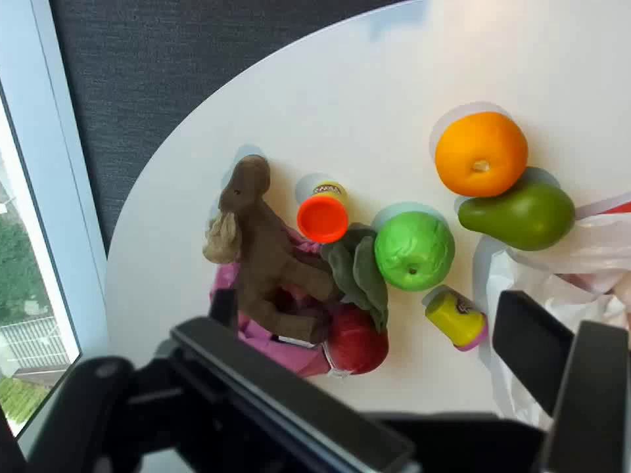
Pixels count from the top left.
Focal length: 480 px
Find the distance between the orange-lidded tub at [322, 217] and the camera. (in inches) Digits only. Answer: 19.1
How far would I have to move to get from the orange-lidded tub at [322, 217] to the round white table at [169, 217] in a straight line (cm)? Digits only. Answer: 20.7
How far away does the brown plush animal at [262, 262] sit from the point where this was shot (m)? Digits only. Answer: 0.508
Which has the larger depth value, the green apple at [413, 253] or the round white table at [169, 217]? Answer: round white table
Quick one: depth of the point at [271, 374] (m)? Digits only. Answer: 0.095
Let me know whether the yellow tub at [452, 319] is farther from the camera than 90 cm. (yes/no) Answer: no
